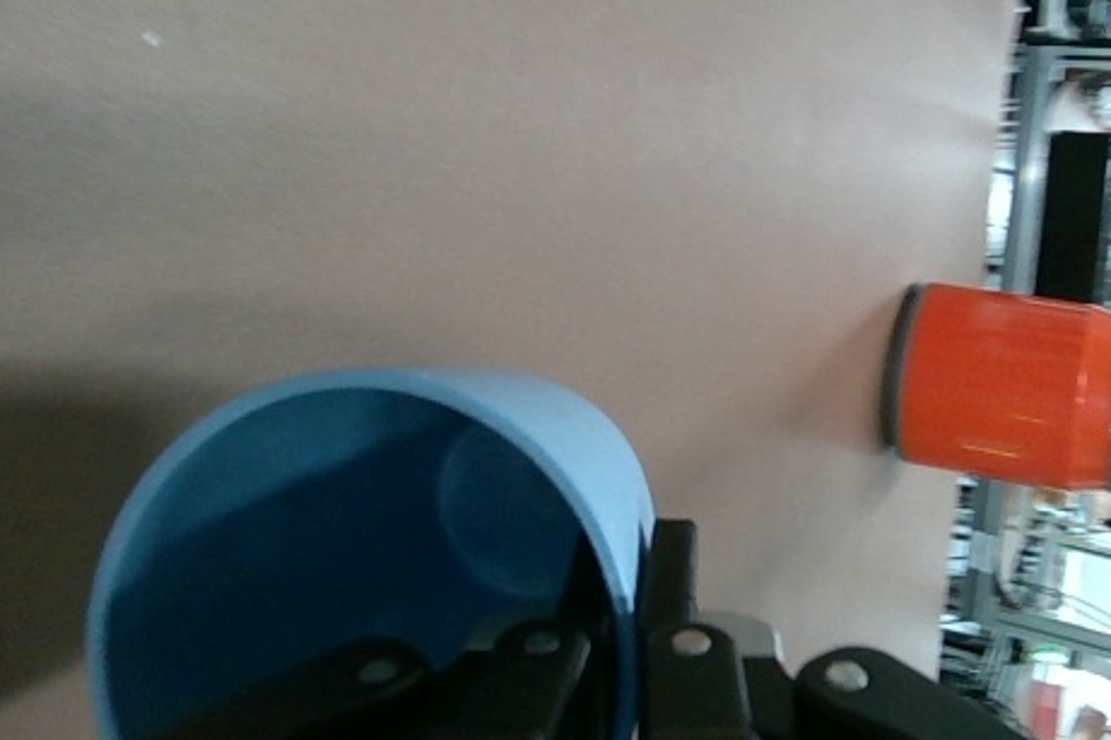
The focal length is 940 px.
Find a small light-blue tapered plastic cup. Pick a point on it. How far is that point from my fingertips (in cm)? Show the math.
Where the fingertips would meet: pixel (638, 609), depth ≈ 16.4 cm
Small light-blue tapered plastic cup: pixel (338, 509), depth ≈ 17.7 cm
Forward = object depth − fingertip depth = 17.7 − 16.4 = 1.3 cm
Right of the fingertips ≈ -5.8 cm
Down from the fingertips ≈ -1.4 cm
Total distance = √(forward² + right² + down²) = √(1.3² + (-5.8)² + (-1.4)²) = 6.1 cm
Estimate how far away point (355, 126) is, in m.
0.265
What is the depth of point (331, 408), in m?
0.169
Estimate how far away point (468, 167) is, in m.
0.311
